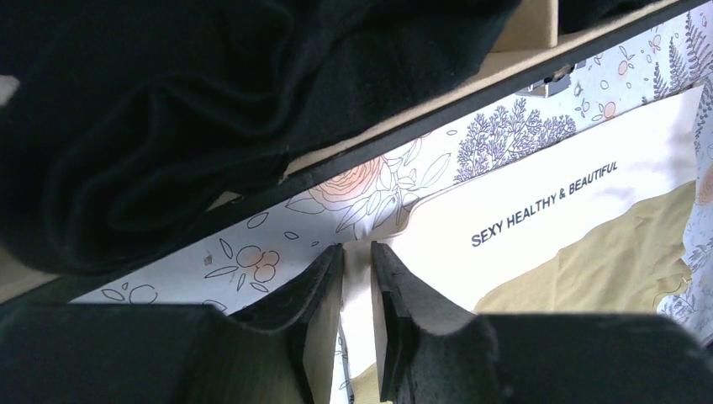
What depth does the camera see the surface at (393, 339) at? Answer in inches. Around 2.7 in.
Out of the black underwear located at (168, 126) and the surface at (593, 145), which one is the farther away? The more distant is the surface at (593, 145).
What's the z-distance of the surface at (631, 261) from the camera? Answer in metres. It's about 0.284 m away.
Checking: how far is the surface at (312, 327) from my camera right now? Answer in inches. I'd estimate 3.2 in.
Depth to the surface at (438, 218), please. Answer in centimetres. Roughly 17.5 cm from the viewpoint.
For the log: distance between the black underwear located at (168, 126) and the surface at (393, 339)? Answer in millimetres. Roughly 53 mm.
